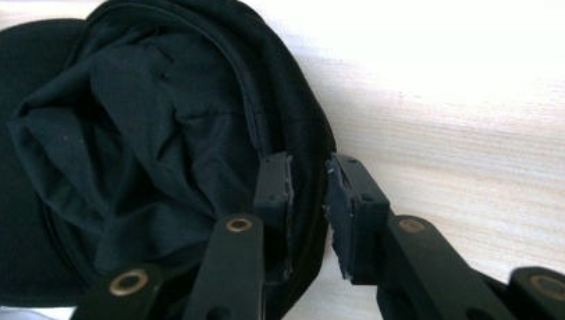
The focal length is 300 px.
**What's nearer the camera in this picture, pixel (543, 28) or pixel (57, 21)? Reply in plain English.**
Going with pixel (543, 28).

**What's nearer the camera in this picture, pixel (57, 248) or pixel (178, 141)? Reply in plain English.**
Going with pixel (178, 141).

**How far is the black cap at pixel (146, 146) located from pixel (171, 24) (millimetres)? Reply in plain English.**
Around 69 millimeters, point to point.

